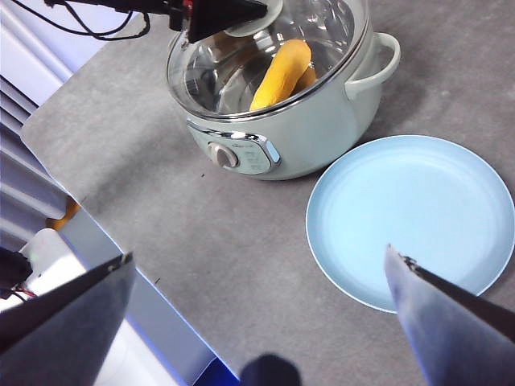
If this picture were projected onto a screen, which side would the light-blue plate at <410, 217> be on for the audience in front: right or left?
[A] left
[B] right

[B] right

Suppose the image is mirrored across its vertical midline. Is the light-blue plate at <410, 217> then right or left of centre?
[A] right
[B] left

[B] left

